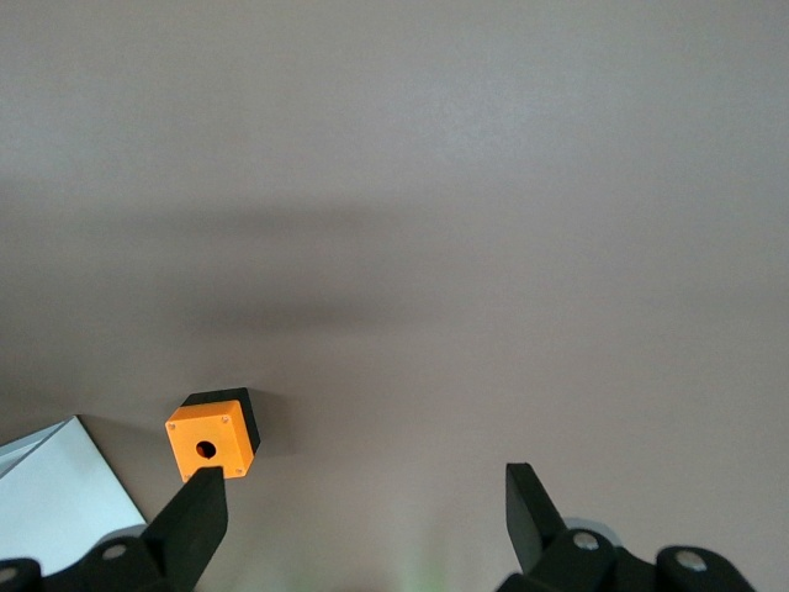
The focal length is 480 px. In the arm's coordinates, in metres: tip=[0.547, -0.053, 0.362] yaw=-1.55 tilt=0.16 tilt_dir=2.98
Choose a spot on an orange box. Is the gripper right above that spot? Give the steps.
Orange box: at (206, 432)
Where the gripper would land: (392, 262)
Gap right in the picture ≈ -0.199 m
Gap up in the picture ≈ -0.167 m
Picture right, in the arm's axes = (cos(yaw), sin(yaw)) = (cos(-1.55), sin(-1.55)) = (0.021, -1.000)
Picture up, in the arm's axes = (-sin(yaw), cos(yaw)) = (1.000, 0.021)
Move = gap right × picture right + gap up × picture up = -0.199 × (0.021, -1.000) + (-0.167) × (1.000, 0.021) = (-0.171, 0.195) m
Target = tip + move = (0.547, -0.053) + (-0.171, 0.195) = (0.376, 0.142) m
Length of the move = √((-0.171)² + 0.195²) = 0.259 m
Lined up (within 0.02 m)? 0.259 ≥ 0.02, so no
